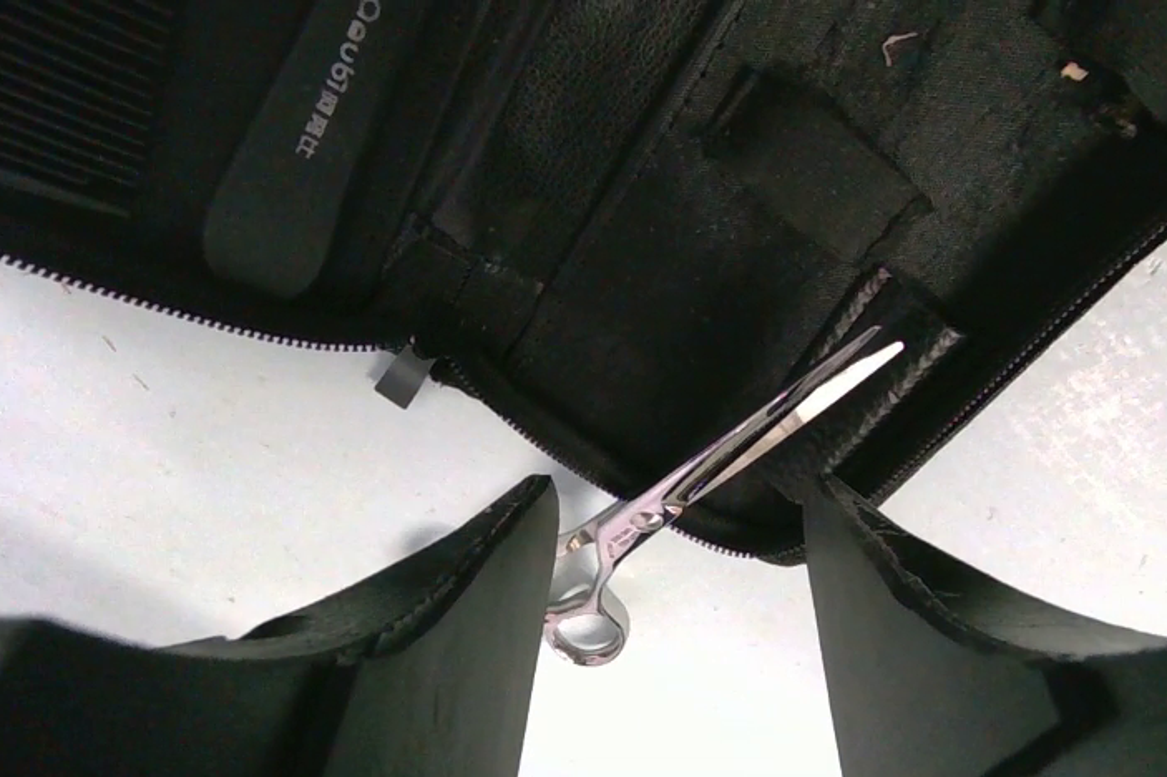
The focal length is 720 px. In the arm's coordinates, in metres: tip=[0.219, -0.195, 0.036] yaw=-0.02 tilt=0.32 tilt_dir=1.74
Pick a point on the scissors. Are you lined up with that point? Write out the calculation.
Scissors: at (678, 490)
Spot straight below the gripper: (683, 448)
Error right in the image: about -0.001 m
Error up in the image: about -0.009 m
Image right, in the arm's axes = (cos(yaw), sin(yaw)) = (cos(-0.02), sin(-0.02)) = (1.000, -0.020)
Image up, in the arm's axes = (-sin(yaw), cos(yaw)) = (0.020, 1.000)
Move = error right * image right + error up * image up = -0.001 * (1.000, -0.020) + (-0.009) * (0.020, 1.000) = (-0.001, -0.009) m
Target = tip + move = (0.219, -0.195) + (-0.001, -0.009) = (0.218, -0.204) m
Length of the move = sqrt((-0.001)^2 + (-0.009)^2) = 0.009 m
Lined up (within 0.02 m)? 0.009 < 0.02, so yes
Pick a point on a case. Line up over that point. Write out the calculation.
Case: at (674, 316)
Spot straight below the gripper: (683, 448)
Error right in the image: about -0.001 m
Error up in the image: about 0.033 m
Image right, in the arm's axes = (cos(yaw), sin(yaw)) = (cos(-0.02), sin(-0.02)) = (1.000, -0.020)
Image up, in the arm's axes = (-sin(yaw), cos(yaw)) = (0.020, 1.000)
Move = error right * image right + error up * image up = -0.001 * (1.000, -0.020) + 0.033 * (0.020, 1.000) = (0.000, 0.033) m
Target = tip + move = (0.219, -0.195) + (0.000, 0.033) = (0.219, -0.162) m
Length of the move = sqrt(0.000^2 + 0.033^2) = 0.033 m
Lined up already (within 0.02 m)? 0.033 >= 0.02, so no
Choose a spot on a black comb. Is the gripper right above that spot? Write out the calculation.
Black comb: at (292, 150)
Spot straight below the gripper: (683, 448)
Error right in the image: about -0.067 m
Error up in the image: about 0.068 m
Image right, in the arm's axes = (cos(yaw), sin(yaw)) = (cos(-0.02), sin(-0.02)) = (1.000, -0.020)
Image up, in the arm's axes = (-sin(yaw), cos(yaw)) = (0.020, 1.000)
Move = error right * image right + error up * image up = -0.067 * (1.000, -0.020) + 0.068 * (0.020, 1.000) = (-0.066, 0.069) m
Target = tip + move = (0.219, -0.195) + (-0.066, 0.069) = (0.153, -0.126) m
Length of the move = sqrt((-0.066)^2 + 0.069^2) = 0.095 m
Lined up (within 0.02 m)? 0.095 >= 0.02, so no
